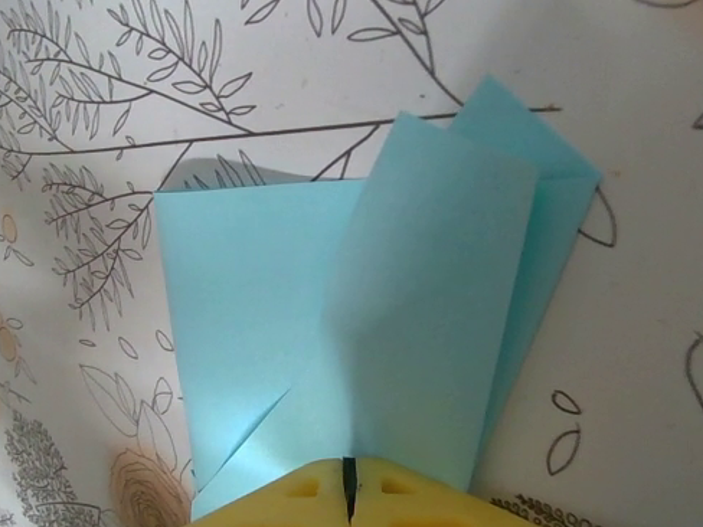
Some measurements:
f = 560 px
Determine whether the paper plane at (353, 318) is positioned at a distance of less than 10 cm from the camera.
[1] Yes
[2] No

1

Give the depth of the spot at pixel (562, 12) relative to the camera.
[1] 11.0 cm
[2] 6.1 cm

2

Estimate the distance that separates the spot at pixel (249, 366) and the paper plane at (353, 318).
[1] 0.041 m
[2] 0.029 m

2

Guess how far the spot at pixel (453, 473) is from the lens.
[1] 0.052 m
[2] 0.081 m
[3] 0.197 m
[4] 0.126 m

2

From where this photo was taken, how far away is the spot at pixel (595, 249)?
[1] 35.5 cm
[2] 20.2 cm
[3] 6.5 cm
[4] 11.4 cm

3

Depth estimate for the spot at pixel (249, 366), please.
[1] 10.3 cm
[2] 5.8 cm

1

